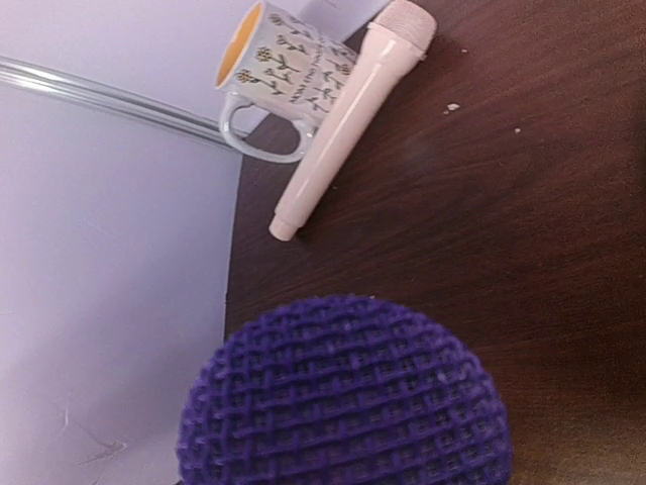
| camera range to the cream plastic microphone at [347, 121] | 254 millimeters |
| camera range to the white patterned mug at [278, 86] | 249 millimeters |
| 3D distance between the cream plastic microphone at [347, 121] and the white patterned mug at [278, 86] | 62 millimeters |
